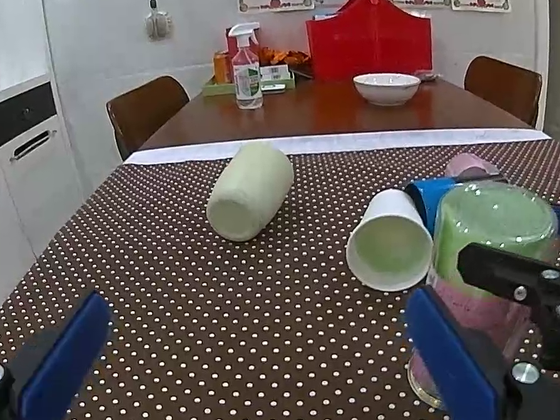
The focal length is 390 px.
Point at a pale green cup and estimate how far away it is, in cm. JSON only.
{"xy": [253, 193], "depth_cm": 39.2}
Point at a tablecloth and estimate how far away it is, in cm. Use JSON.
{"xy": [221, 362], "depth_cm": 26.5}
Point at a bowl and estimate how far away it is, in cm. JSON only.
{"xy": [387, 87], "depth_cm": 84.3}
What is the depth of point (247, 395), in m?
0.235
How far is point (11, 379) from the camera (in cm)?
6.5
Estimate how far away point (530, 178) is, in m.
0.457
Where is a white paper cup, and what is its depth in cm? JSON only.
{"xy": [390, 249], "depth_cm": 32.2}
